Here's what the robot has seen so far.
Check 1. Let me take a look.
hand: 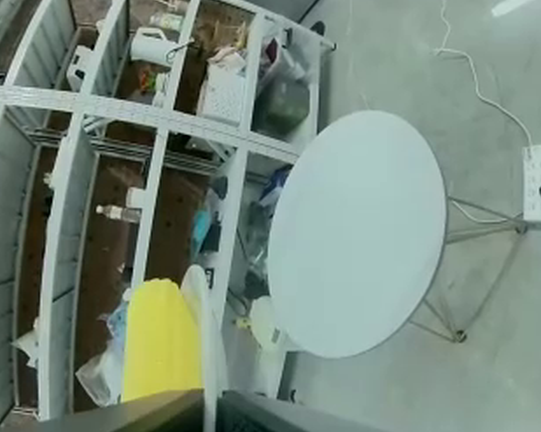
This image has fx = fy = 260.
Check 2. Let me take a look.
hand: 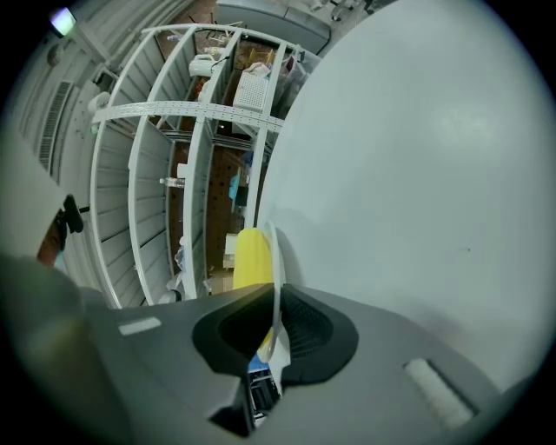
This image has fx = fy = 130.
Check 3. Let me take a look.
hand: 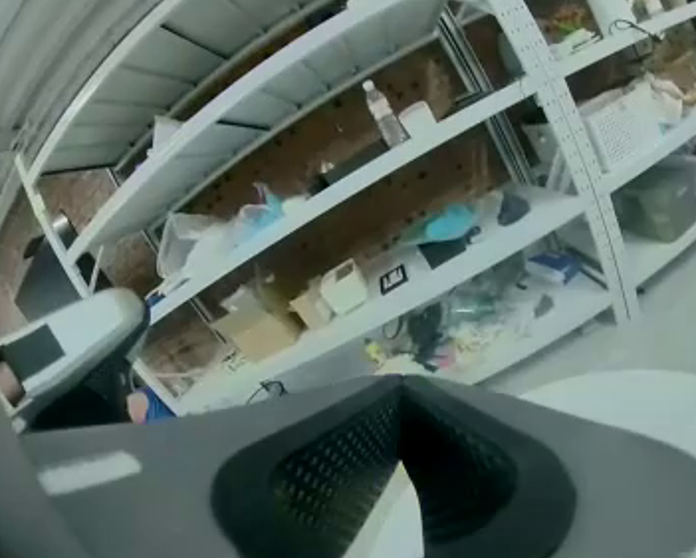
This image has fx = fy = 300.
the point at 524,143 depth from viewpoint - 1.18 metres.
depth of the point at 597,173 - 0.70 metres.
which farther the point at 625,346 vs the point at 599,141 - The point at 625,346.
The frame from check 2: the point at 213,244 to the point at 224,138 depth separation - 0.28 metres.
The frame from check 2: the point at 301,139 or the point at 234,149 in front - The point at 301,139.
